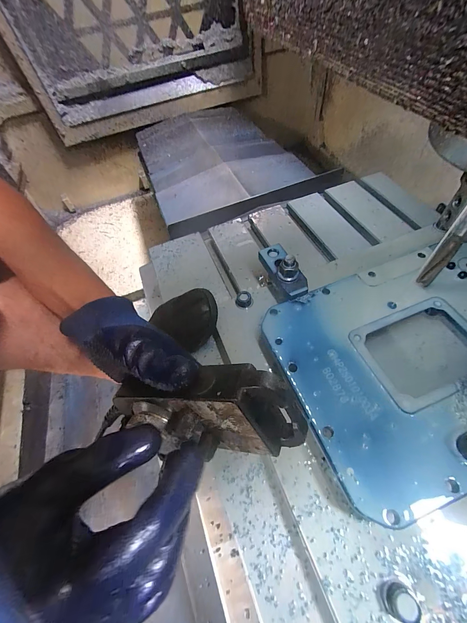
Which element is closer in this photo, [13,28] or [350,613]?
[350,613]

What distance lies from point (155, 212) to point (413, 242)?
1254 mm

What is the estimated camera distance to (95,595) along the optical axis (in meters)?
0.127

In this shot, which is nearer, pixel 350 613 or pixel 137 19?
pixel 350 613

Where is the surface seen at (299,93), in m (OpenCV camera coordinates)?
(0.323, -1.067, 1.297)

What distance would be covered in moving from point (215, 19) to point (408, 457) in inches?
62.19

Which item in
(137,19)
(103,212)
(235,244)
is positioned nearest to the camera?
(235,244)

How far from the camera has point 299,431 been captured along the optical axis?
189mm

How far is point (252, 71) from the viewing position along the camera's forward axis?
122.0cm

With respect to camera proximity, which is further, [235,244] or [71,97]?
[71,97]

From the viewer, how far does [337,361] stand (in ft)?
1.094

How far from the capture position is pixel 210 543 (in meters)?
0.375

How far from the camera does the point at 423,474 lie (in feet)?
0.869

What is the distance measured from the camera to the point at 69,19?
95.4 cm

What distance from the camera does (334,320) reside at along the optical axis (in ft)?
1.194

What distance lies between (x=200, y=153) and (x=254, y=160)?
230 millimetres

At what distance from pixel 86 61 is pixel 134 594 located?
1536 millimetres

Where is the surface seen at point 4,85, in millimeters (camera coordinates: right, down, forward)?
(-874, -862, 1012)

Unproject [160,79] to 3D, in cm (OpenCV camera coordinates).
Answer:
(-31.7, -101.0, 115.7)

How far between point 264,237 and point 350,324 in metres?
0.285

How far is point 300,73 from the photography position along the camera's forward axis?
1.216 m

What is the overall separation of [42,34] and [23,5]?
0.072 metres

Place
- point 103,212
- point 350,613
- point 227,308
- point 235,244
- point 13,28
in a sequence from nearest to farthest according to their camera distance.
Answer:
1. point 350,613
2. point 227,308
3. point 235,244
4. point 13,28
5. point 103,212
